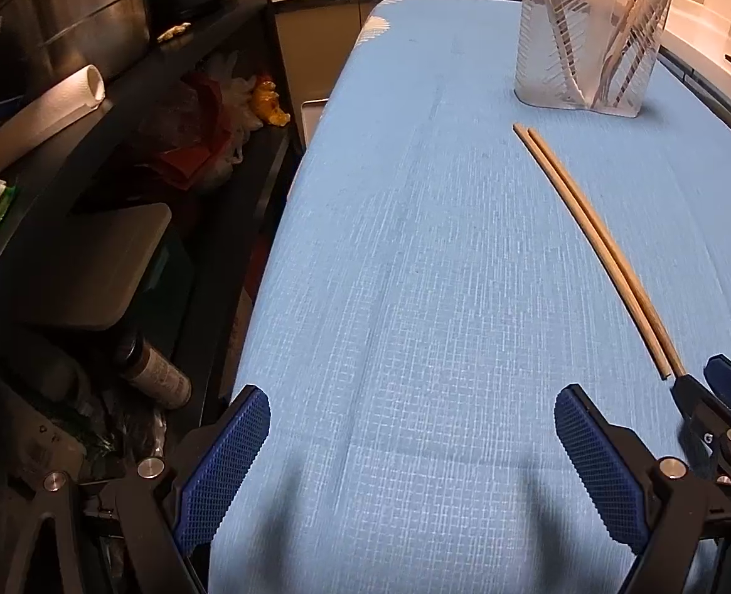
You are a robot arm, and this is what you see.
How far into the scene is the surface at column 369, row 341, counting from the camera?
19.0 cm
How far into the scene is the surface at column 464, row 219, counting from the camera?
23.2 cm
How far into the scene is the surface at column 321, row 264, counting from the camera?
22.3 cm
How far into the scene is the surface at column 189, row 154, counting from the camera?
61.1 cm
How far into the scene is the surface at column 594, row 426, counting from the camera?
8.3 cm
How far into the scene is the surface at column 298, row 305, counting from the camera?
20.8 cm
